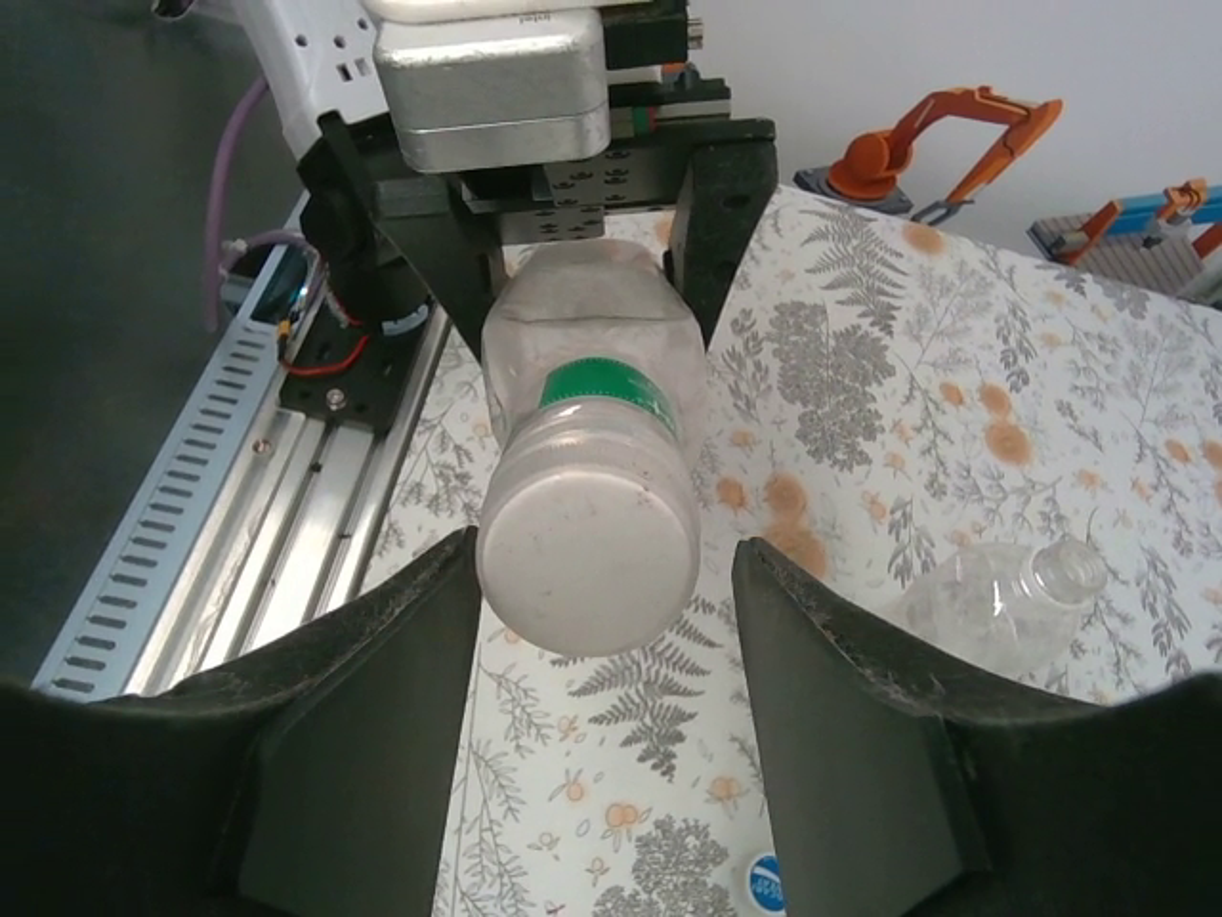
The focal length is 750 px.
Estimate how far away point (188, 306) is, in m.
0.487
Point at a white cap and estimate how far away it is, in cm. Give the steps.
Location: (587, 549)
Endpoints: (588, 400), (588, 654)
Size in the image = 654 - 400 = 254 px
Actual size ≈ 4.8 cm
Distance from the camera = focal length · actual size / size in the image = 750 · 4.8 / 254 = 14.2 cm
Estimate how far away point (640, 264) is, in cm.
24.1
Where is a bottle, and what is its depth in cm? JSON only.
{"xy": [1003, 606], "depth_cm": 35.5}
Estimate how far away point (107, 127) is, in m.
0.548
